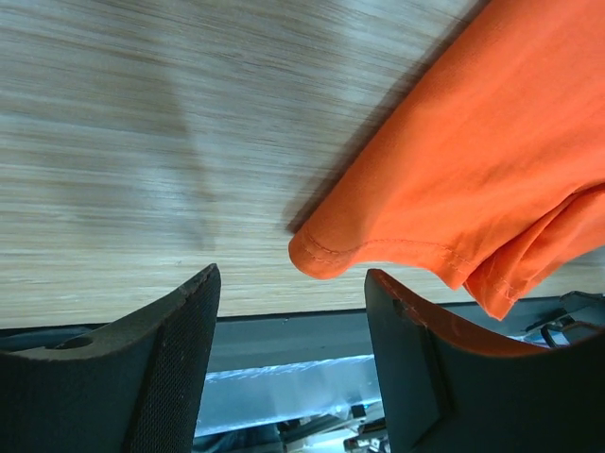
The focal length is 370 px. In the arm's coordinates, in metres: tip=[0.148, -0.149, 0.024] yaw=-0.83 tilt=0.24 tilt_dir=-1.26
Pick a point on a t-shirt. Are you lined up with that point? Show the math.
T-shirt: at (475, 188)
Where the gripper would land: (292, 264)
Offset right in the picture ≈ 0.075 m
Offset up in the picture ≈ 0.022 m
Picture right, in the arm's axes = (cos(yaw), sin(yaw)) = (cos(-0.83), sin(-0.83)) = (0.675, -0.738)
Picture up, in the arm's axes = (-sin(yaw), cos(yaw)) = (0.738, 0.675)
Move = offset right × picture right + offset up × picture up = 0.075 × (0.675, -0.738) + 0.022 × (0.738, 0.675) = (0.067, -0.040) m
Goal = tip + move = (0.148, -0.149) + (0.067, -0.040) = (0.215, -0.189) m
Length of the move = √(0.067² + (-0.040)²) = 0.078 m
Lined up (within 0.02 m)? 0.078 ≥ 0.02, so no
